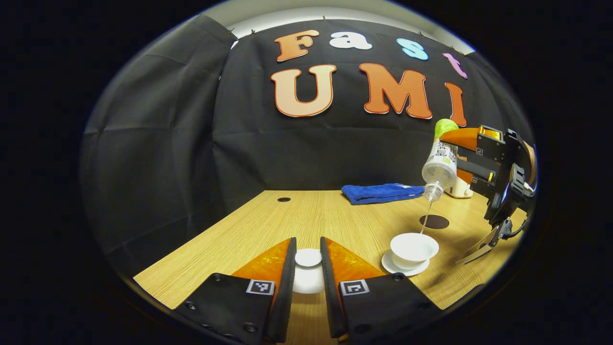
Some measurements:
Operator: Measure the white lid near x=308, y=275 to the spot at pixel x=310, y=167, straight line.
(a) 667 millimeters
(b) 124 millimeters
(c) 218 millimeters
(d) 381 millimeters
Robot: a
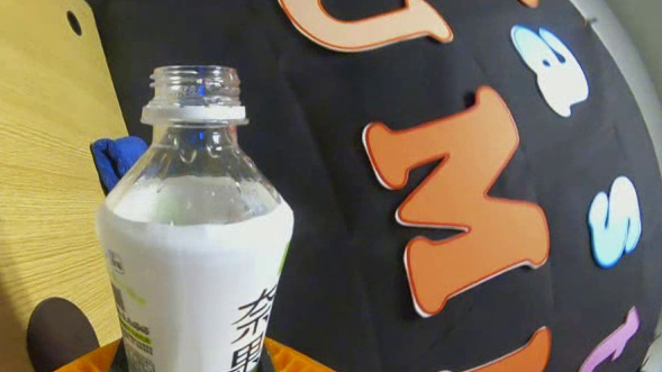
Operator: Measure the tilted bottle near x=195, y=266 to the spot at pixel x=395, y=353, straight line.
(a) 554 millimeters
(b) 294 millimeters
Robot: a
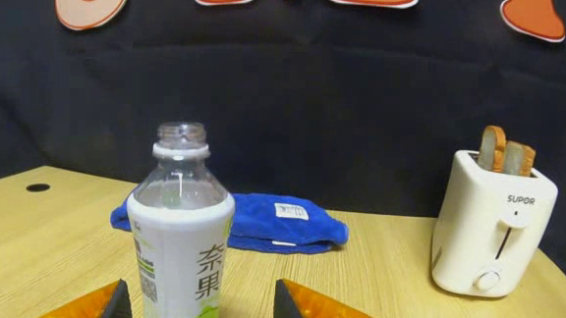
Operator: Measure the desk near x=38, y=251 to the spot at pixel x=159, y=50, straight line.
(a) 423 millimeters
(b) 287 millimeters
Robot: a
